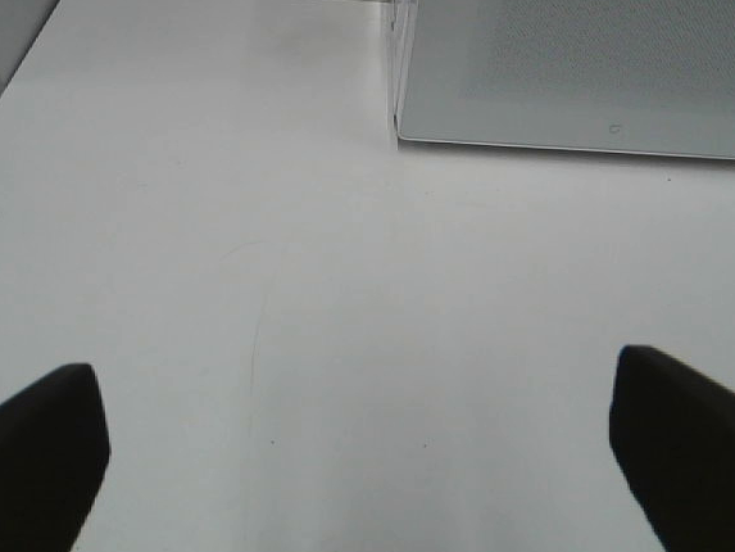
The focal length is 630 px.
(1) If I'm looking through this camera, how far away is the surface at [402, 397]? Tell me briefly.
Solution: Estimated at 40.7cm.
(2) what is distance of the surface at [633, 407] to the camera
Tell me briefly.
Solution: 11.6cm.
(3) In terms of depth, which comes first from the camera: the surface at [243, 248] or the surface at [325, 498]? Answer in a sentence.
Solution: The surface at [325, 498] is nearer the lens.
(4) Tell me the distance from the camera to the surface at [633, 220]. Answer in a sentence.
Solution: It's about 51.7cm away.
